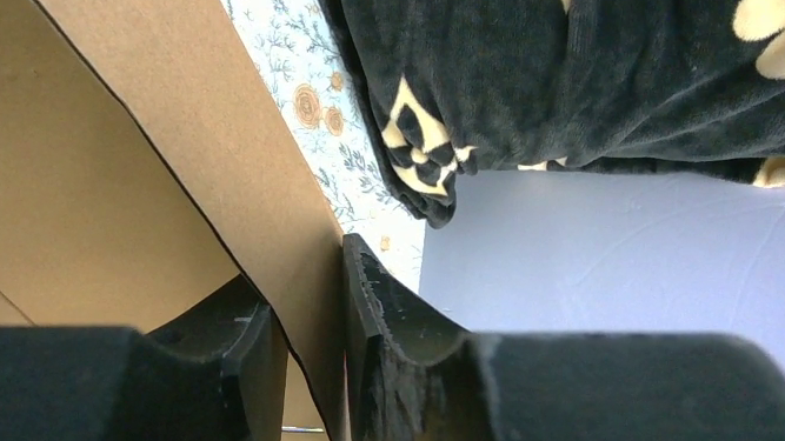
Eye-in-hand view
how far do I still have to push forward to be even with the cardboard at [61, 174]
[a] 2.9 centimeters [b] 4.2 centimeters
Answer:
[a]
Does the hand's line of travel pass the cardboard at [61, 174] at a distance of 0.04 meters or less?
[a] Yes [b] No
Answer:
[b]
